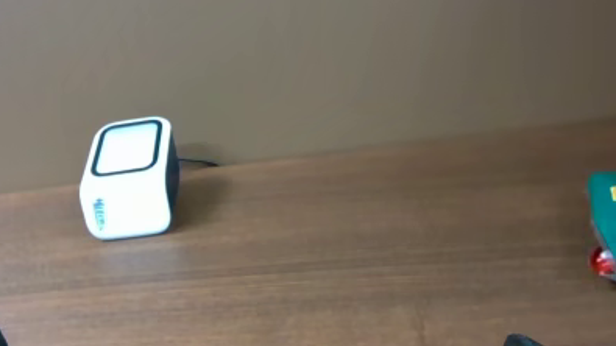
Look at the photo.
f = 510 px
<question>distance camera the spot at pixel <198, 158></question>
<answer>Roughly 625mm.</answer>
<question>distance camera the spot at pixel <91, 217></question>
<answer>Roughly 485mm.</answer>
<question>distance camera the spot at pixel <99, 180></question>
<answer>Roughly 485mm.</answer>
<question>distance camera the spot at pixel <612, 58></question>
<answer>Roughly 594mm.</answer>
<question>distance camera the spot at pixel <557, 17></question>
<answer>Roughly 573mm.</answer>
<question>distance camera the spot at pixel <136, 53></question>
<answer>Roughly 566mm.</answer>
